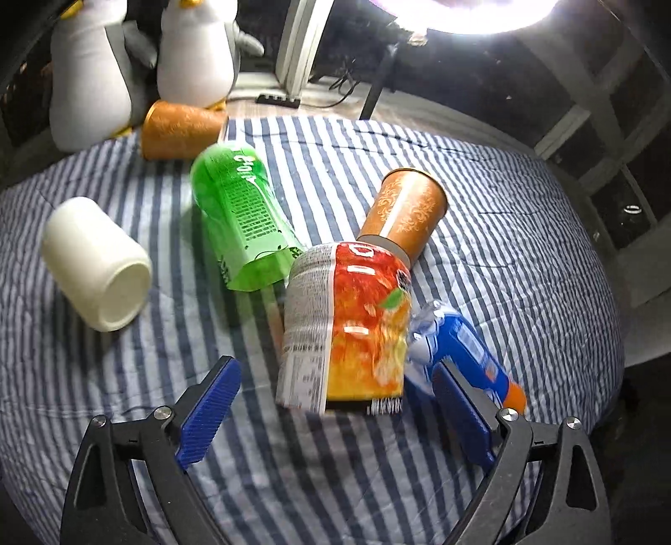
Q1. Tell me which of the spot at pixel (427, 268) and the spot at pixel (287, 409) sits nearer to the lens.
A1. the spot at pixel (287, 409)

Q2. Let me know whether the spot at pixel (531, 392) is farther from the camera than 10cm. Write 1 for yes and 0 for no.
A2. 1

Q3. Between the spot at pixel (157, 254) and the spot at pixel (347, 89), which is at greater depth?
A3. the spot at pixel (347, 89)

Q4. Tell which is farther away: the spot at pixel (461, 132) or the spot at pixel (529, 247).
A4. the spot at pixel (461, 132)

